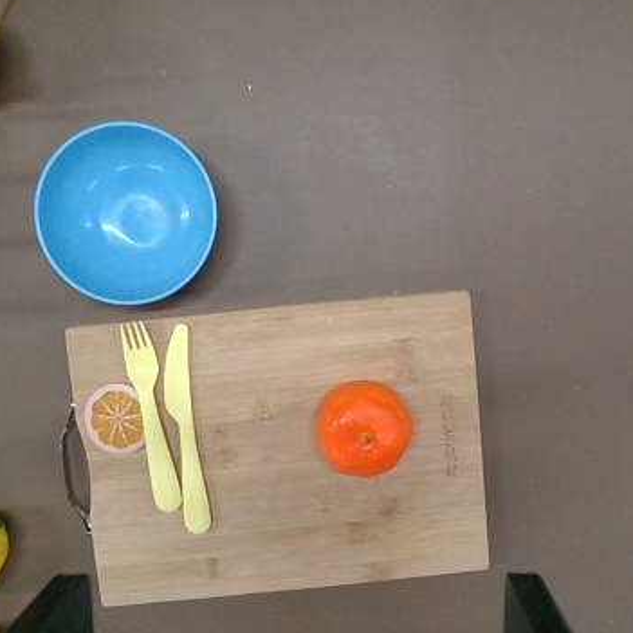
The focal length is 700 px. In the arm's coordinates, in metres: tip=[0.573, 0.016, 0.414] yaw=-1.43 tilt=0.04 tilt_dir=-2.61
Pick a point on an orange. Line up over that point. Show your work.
Orange: pixel (365, 426)
Going straight down, the gripper lands at: (325, 340)
Offset right in the picture ≈ 0.029 m
Offset up in the picture ≈ -0.057 m
Picture right, in the arm's axes = (cos(yaw), sin(yaw)) = (cos(-1.43), sin(-1.43)) = (0.140, -0.990)
Picture up, in the arm's axes = (-sin(yaw), cos(yaw)) = (0.990, 0.140)
Move = offset right · picture right + offset up · picture up = 0.029 · (0.140, -0.990) + (-0.057) · (0.990, 0.140) = (-0.052, -0.037) m
Target = tip + move = (0.573, 0.016) + (-0.052, -0.037) = (0.521, -0.021) m
Length of the move = √((-0.052)² + (-0.037)²) = 0.064 m
Lined up to begin with (within 0.02 m)? 0.064 ≥ 0.02, so no
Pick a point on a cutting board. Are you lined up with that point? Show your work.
Cutting board: pixel (296, 523)
Going straight down, the gripper lands at: (325, 340)
Offset right in the picture ≈ -0.027 m
Offset up in the picture ≈ -0.154 m
Picture right, in the arm's axes = (cos(yaw), sin(yaw)) = (cos(-1.43), sin(-1.43)) = (0.140, -0.990)
Picture up, in the arm's axes = (-sin(yaw), cos(yaw)) = (0.990, 0.140)
Move = offset right · picture right + offset up · picture up = -0.027 · (0.140, -0.990) + (-0.154) · (0.990, 0.140) = (-0.156, 0.005) m
Target = tip + move = (0.573, 0.016) + (-0.156, 0.005) = (0.417, 0.021) m
Length of the move = √((-0.156)² + 0.005²) = 0.156 m
Lined up (within 0.02 m)? 0.156 ≥ 0.02, so no
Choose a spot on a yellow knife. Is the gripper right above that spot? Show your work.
Yellow knife: pixel (177, 372)
Going straight down, the gripper lands at: (325, 340)
Offset right in the picture ≈ -0.119 m
Offset up in the picture ≈ -0.023 m
Picture right, in the arm's axes = (cos(yaw), sin(yaw)) = (cos(-1.43), sin(-1.43)) = (0.140, -0.990)
Picture up, in the arm's axes = (-sin(yaw), cos(yaw)) = (0.990, 0.140)
Move = offset right · picture right + offset up · picture up = -0.119 · (0.140, -0.990) + (-0.023) · (0.990, 0.140) = (-0.039, 0.115) m
Target = tip + move = (0.573, 0.016) + (-0.039, 0.115) = (0.534, 0.131) m
Length of the move = √((-0.039)² + 0.115²) = 0.121 m
Lined up (within 0.02 m)? 0.121 ≥ 0.02, so no
